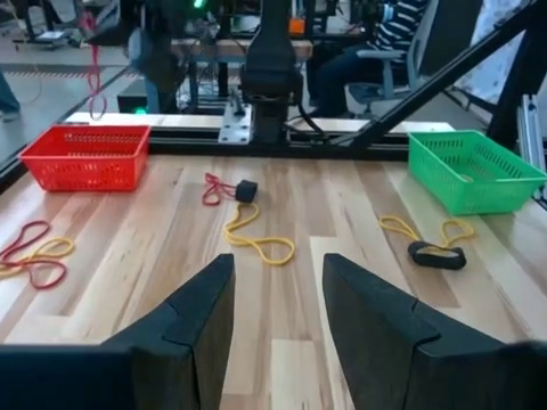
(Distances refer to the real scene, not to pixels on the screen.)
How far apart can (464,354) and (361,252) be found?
14.52 inches

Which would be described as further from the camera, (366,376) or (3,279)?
(3,279)

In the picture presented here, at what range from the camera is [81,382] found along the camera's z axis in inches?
1.35

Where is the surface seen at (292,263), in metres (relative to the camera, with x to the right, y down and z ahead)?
(0.019, 0.062, 0.390)

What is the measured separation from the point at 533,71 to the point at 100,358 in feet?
2.168

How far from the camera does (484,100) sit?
309.2 centimetres

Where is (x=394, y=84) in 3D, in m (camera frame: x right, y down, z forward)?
(0.787, -0.784, 2.461)

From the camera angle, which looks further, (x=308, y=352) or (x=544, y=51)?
(x=544, y=51)

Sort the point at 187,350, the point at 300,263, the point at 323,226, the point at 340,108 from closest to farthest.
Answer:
the point at 187,350, the point at 300,263, the point at 323,226, the point at 340,108

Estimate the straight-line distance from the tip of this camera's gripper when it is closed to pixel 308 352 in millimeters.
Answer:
216

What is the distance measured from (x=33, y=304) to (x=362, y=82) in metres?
2.421

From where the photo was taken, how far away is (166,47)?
33.2 cm

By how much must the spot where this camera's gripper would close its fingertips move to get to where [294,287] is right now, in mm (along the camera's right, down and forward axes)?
(17, 60, 252)

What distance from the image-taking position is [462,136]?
575 millimetres

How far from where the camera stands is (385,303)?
0.075 metres

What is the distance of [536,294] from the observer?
37.1cm

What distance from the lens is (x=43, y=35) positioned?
506.6 cm

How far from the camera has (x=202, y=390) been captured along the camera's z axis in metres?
0.063

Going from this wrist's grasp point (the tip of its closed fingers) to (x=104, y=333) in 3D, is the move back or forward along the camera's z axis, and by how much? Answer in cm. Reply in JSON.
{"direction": "forward", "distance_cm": 19.3}

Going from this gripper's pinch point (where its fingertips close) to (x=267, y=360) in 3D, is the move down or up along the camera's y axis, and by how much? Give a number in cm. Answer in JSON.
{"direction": "down", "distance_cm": 10.3}

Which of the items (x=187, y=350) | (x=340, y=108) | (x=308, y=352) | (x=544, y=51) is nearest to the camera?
(x=187, y=350)

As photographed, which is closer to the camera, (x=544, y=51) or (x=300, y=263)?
(x=300, y=263)

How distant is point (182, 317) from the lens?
0.216ft

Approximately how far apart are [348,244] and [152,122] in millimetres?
463

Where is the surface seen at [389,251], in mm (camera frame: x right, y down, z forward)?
(127, 51, 415)

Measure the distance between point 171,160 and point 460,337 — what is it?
1.833ft

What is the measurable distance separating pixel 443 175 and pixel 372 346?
0.457 m
